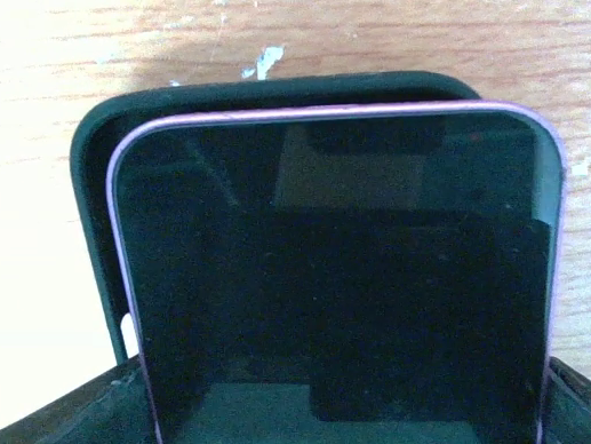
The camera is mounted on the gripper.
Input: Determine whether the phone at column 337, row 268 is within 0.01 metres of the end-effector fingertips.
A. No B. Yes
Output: A
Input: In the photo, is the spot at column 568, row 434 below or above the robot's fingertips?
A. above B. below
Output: B
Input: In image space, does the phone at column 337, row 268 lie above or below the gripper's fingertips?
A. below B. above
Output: B
